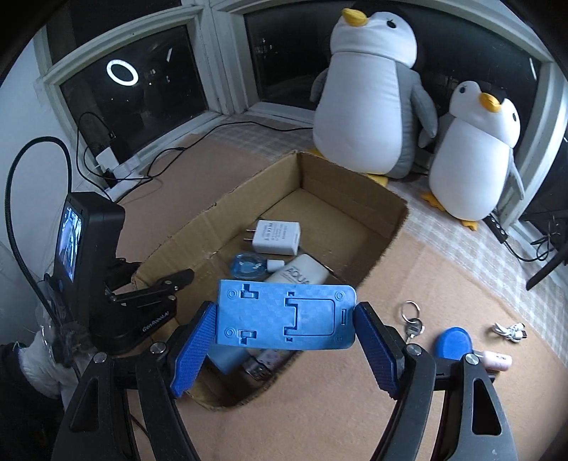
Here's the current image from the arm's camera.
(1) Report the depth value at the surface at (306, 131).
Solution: 437 mm
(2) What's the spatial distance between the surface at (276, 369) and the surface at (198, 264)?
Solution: 155 mm
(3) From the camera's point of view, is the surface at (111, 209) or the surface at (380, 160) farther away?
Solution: The surface at (380, 160)
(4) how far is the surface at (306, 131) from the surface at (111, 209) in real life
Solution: 436 mm
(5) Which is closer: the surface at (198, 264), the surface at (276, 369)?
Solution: The surface at (276, 369)
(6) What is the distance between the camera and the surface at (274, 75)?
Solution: 441 mm
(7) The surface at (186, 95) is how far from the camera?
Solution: 463 mm
